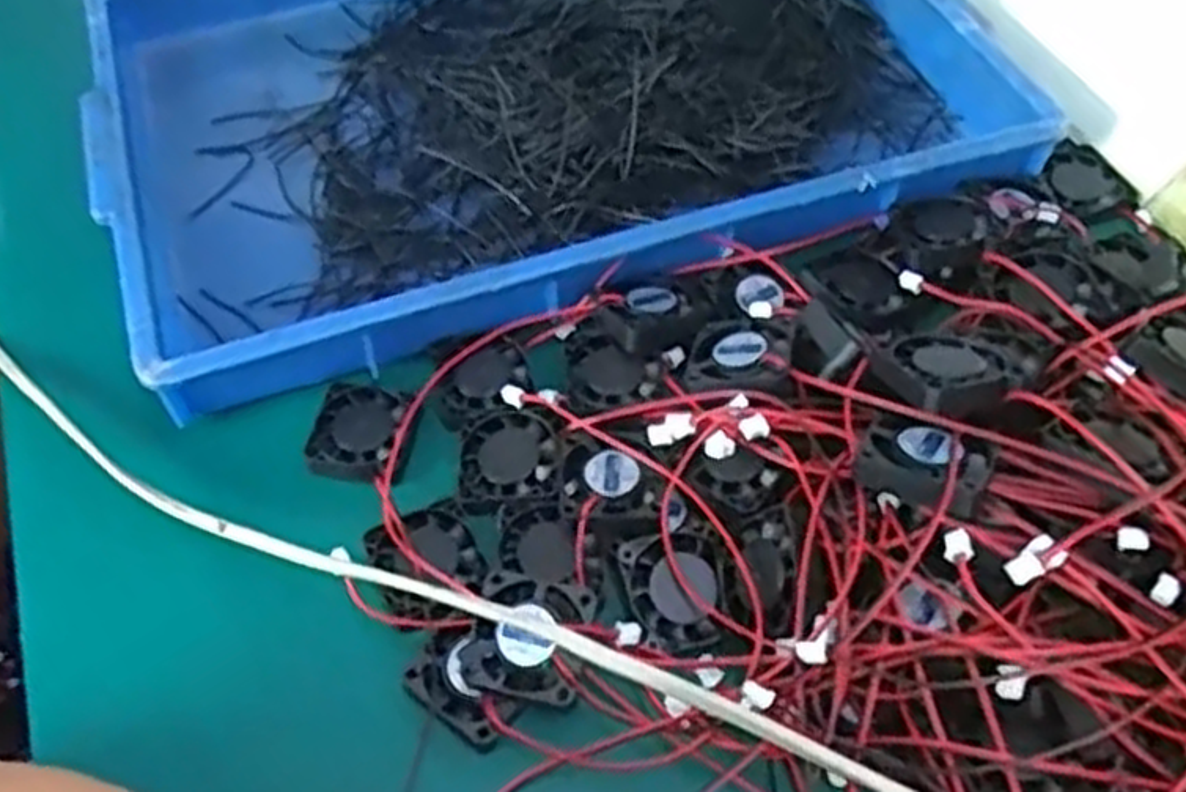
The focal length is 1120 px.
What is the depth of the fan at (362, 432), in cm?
45.4
